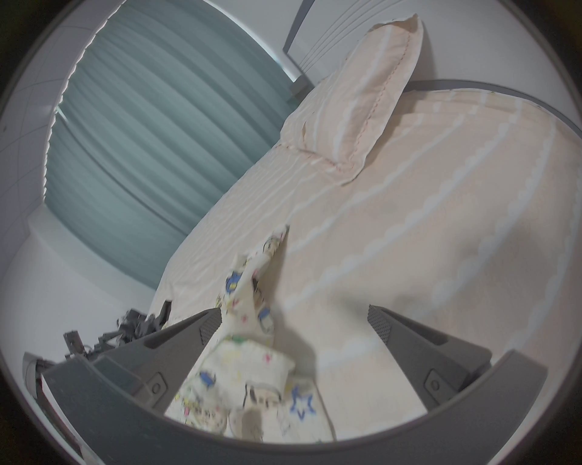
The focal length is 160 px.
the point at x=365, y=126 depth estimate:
9.1 inches
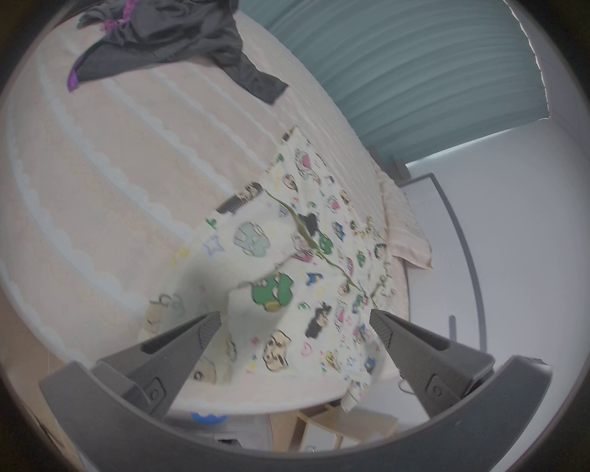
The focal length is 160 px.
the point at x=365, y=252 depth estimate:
16.8 inches
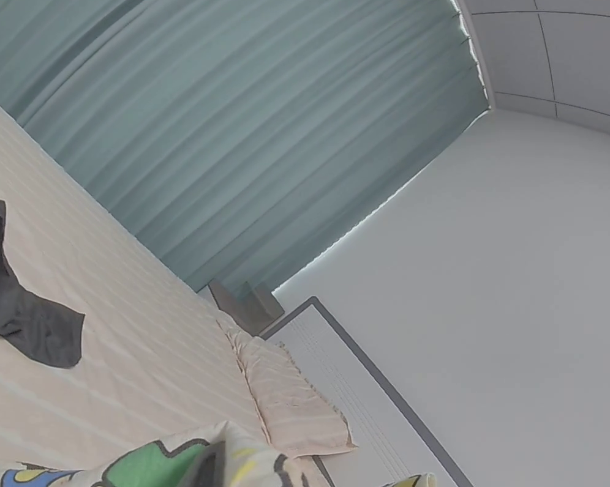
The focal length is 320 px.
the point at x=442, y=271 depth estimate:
62.9 inches
